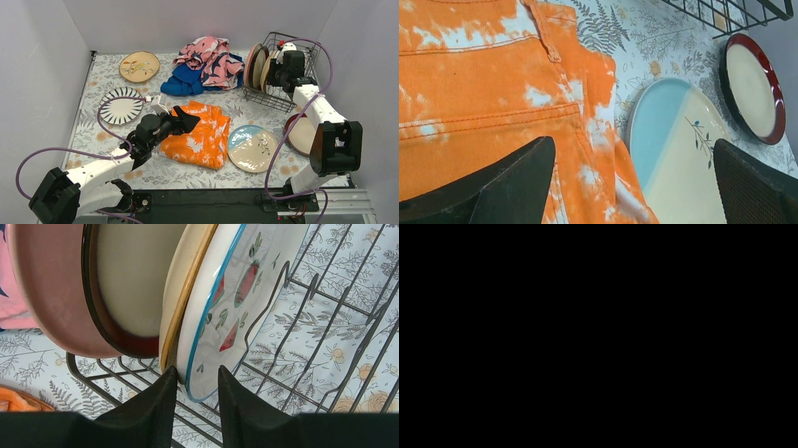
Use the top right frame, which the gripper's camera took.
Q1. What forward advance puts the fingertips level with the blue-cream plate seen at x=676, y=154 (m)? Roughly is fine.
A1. ~0.13 meters

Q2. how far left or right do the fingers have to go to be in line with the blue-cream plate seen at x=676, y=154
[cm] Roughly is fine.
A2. Right: 5 centimeters

